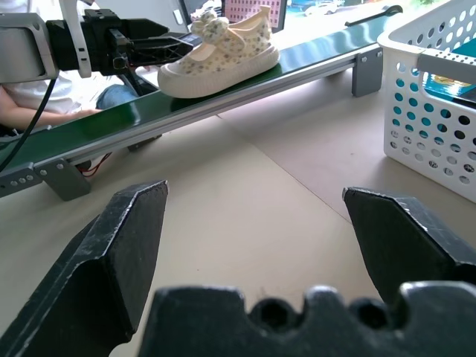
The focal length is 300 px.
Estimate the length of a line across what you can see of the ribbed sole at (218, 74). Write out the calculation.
Physical size: about 15.2 cm
Endpoints: (159, 85), (275, 64)
Size in the image = sqrt((275 - 159)^2 + (85 - 64)^2) = 118 px
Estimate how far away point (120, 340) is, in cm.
6.7
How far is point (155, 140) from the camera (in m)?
0.45
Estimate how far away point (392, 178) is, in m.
0.29
